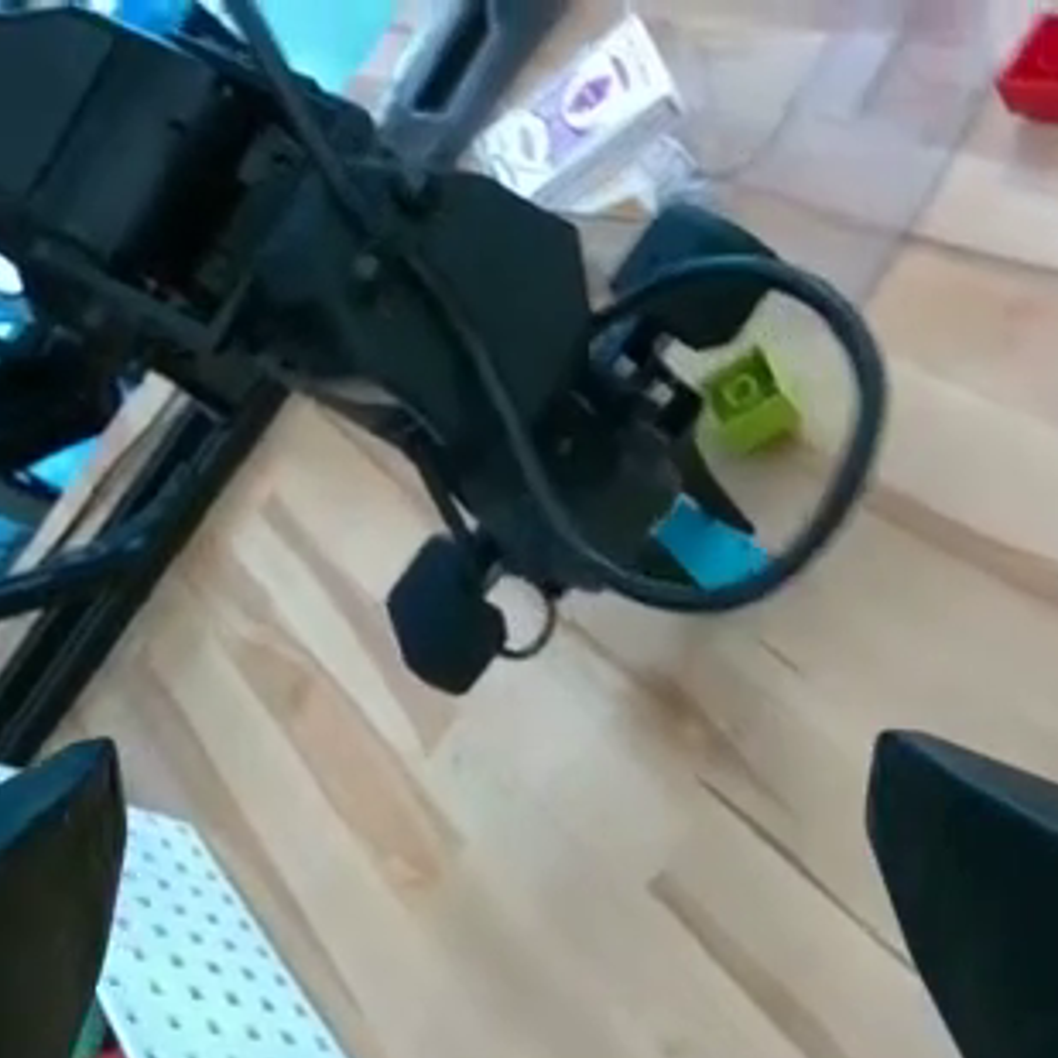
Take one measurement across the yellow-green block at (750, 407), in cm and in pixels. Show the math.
Physical span ≈ 3.9 cm
Opposite edges: (725, 367), (773, 445)
Span in the image = √((773 - 725)² + (445 - 367)²) = 92 px
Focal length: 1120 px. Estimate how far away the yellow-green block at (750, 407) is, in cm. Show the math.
Distance from the camera = focal length × physical span / span in the image = 1120 × 3.9 / 92 = 47.5 cm
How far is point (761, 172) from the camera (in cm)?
51.9
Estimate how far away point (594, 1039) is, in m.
0.41
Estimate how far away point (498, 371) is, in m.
0.29
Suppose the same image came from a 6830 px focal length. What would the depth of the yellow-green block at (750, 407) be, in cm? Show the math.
Distance from the camera = focal length × physical span / span in the image = 6830 × 3.9 / 92 = 289.5 cm
